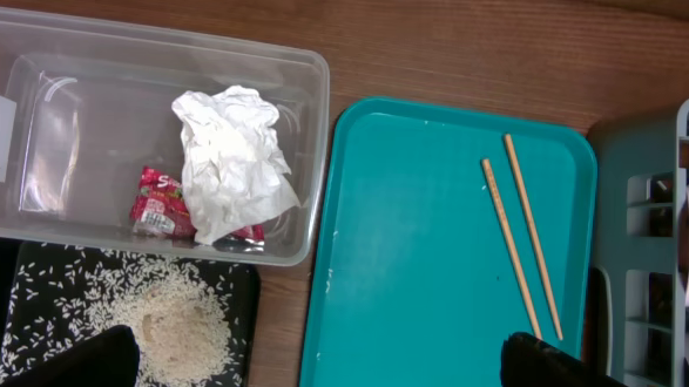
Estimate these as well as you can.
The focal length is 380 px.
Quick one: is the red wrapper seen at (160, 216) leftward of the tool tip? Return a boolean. True
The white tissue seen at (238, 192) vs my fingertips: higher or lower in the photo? In the photo, the white tissue seen at (238, 192) appears higher than the fingertips.
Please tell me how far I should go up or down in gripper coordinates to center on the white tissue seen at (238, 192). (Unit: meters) You'd move 0.076 meters down.
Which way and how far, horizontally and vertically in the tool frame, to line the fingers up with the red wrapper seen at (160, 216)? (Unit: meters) Shift 0.160 meters left and 0.097 meters down.
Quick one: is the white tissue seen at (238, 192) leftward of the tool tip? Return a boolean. True
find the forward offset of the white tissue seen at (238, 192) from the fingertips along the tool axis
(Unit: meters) About 0.275 meters.
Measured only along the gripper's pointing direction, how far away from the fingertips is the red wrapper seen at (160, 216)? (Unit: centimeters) Roughly 26.5 centimeters ahead of the tips.
